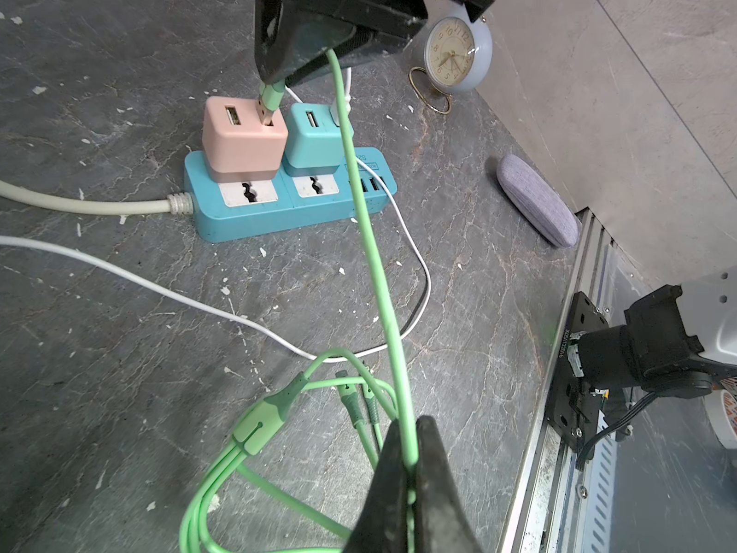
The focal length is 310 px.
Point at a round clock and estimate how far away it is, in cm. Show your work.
Pixel: (457, 52)
Edges: (425, 45), (483, 78)
Span in pixels = √((483 − 425)² + (78 − 45)²) = 67 px
Real span ≈ 8.5 cm
Depth = focal length × real span / span in pixels = 310 × 8.5 / 67 = 39.3 cm
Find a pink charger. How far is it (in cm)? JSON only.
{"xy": [242, 144], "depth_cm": 18.3}
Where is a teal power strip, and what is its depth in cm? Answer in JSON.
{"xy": [239, 210], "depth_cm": 20.5}
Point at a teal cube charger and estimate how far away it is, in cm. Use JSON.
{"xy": [313, 150], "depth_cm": 21.5}
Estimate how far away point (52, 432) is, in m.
0.147
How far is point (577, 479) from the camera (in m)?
0.318
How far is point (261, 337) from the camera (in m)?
0.210
